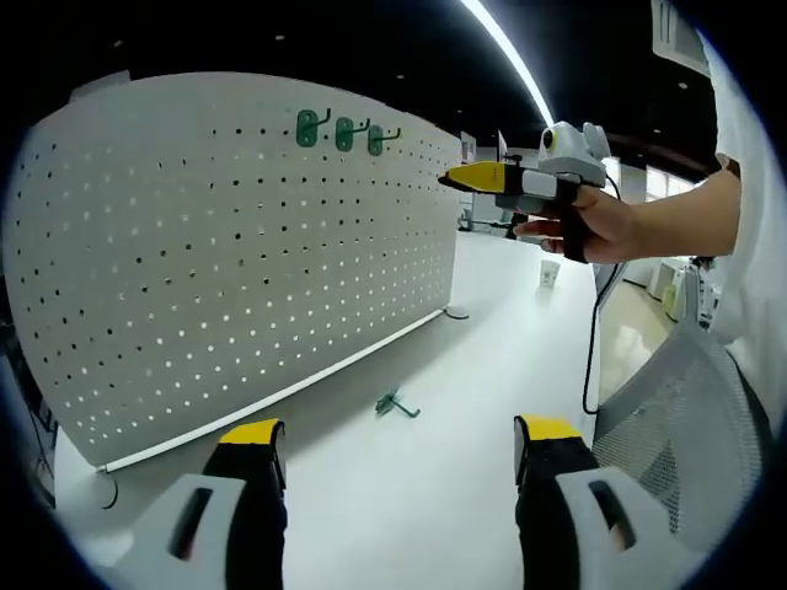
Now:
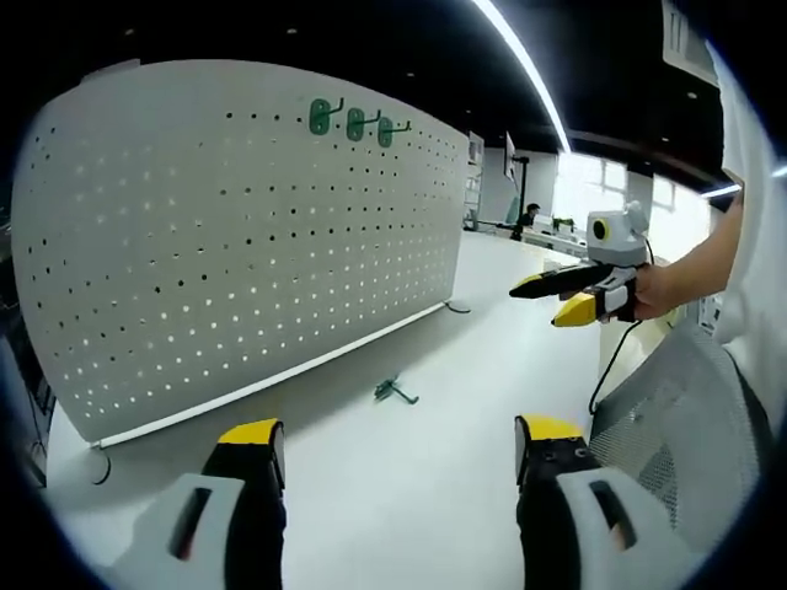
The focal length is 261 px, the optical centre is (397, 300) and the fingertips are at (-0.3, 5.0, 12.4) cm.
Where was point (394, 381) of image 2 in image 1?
[394, 395]
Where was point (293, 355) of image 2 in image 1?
[292, 373]
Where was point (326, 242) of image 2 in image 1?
[319, 257]
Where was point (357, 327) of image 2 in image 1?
[355, 341]
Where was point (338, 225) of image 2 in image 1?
[331, 239]
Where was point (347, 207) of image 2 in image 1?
[339, 220]
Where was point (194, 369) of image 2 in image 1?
[194, 392]
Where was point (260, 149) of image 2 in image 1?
[247, 165]
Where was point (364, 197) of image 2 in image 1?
[356, 208]
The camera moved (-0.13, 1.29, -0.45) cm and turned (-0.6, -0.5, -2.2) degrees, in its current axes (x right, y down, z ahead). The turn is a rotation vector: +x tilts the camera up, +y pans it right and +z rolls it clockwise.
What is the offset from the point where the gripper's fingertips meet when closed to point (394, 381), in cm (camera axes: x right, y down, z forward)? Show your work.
Same point in image 1: (394, 395)
Lens distortion: too large to triangulate
Depth: about 32.1 cm
Right of the camera: about -0.5 cm
Down from the camera: about 10.3 cm
Offset = (right, down, depth) - fingertips = (-0.5, 10.3, 32.1) - (-0.3, 5.0, 12.4) = (-0.2, 5.3, 19.7) cm
If I closed now, would that point be between the fingertips? no
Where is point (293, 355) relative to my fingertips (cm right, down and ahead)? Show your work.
Same point in image 1: (292, 373)
Lens distortion: too large to triangulate
Depth: about 31.0 cm
Right of the camera: about -13.4 cm
Down from the camera: about 7.0 cm
Offset = (right, down, depth) - fingertips = (-13.4, 7.0, 31.0) - (-0.3, 5.0, 12.4) = (-13.1, 2.0, 18.6) cm
If I closed now, would that point be between the fingertips? no
